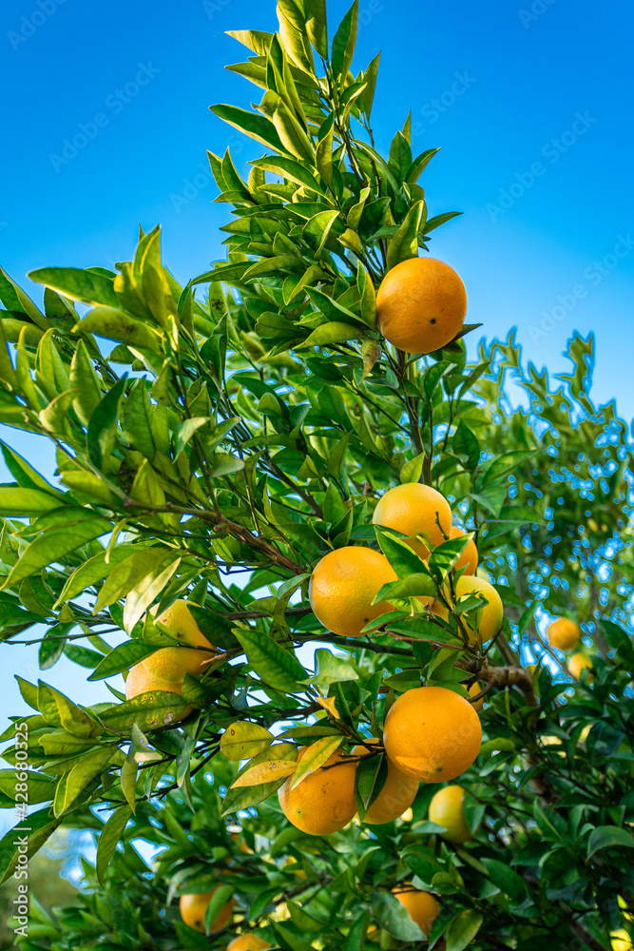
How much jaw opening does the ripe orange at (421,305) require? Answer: I'd estimate 7.5 centimetres.
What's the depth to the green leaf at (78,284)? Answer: About 57.8 centimetres.
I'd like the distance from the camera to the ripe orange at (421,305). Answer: Approximately 67.3 centimetres.
